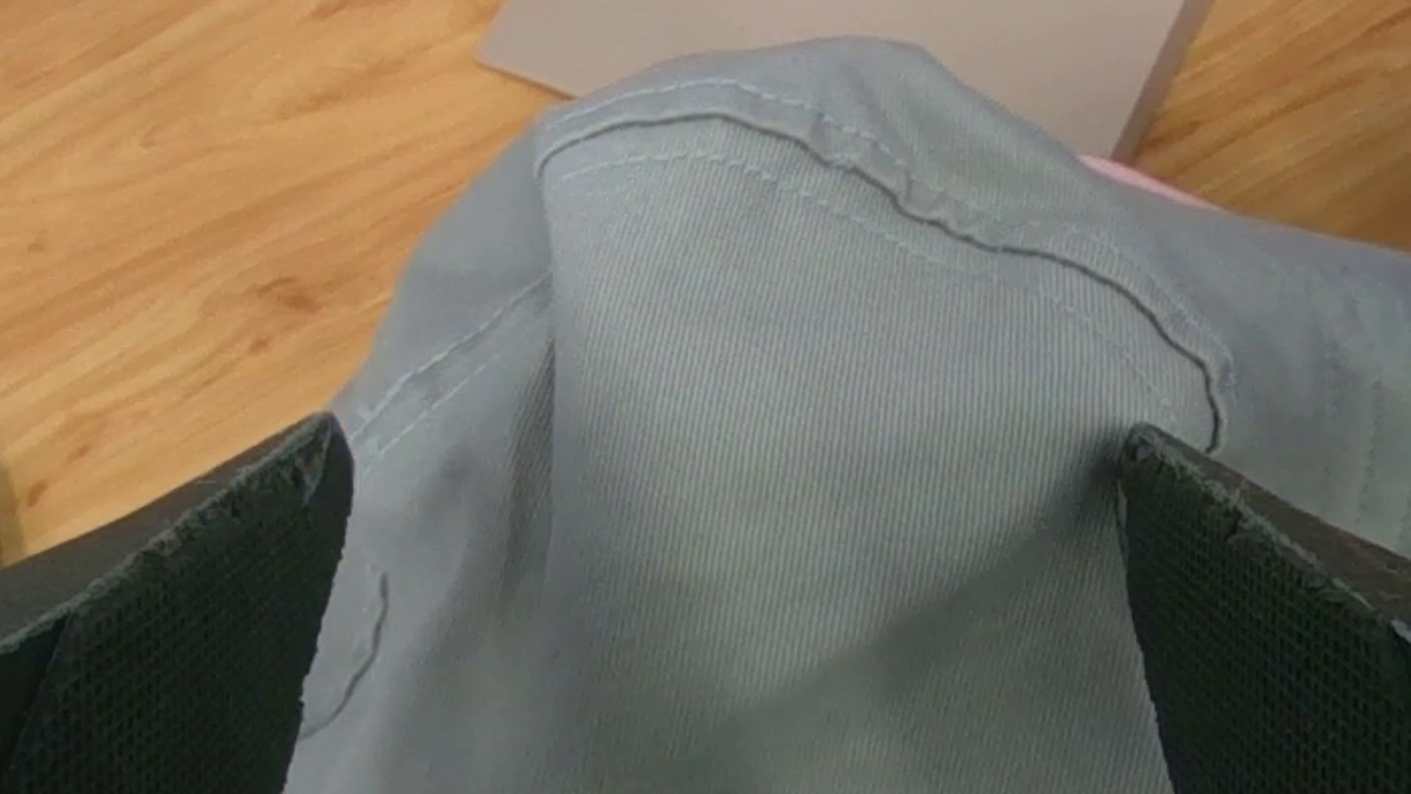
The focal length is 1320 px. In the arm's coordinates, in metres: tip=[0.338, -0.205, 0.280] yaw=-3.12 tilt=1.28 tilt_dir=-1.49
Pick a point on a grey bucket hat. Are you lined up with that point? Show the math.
Grey bucket hat: pixel (729, 756)
Where the gripper would land if lowered straight down: (729, 459)
Offset right in the picture ≈ -0.004 m
Offset up in the picture ≈ -0.031 m
Picture right, in the arm's axes = (cos(yaw), sin(yaw)) = (cos(-3.12), sin(-3.12)) = (-1.000, -0.022)
Picture up, in the arm's axes = (-sin(yaw), cos(yaw)) = (0.022, -1.000)
Move = offset right × picture right + offset up × picture up = -0.004 × (-1.000, -0.022) + (-0.031) × (0.022, -1.000) = (0.003, 0.031) m
New position = tip + move = (0.338, -0.205) + (0.003, 0.031) = (0.341, -0.174) m
Length of the move = √(0.003² + 0.031²) = 0.031 m
Lined up (within 0.02 m)? 0.031 ≥ 0.02, so no
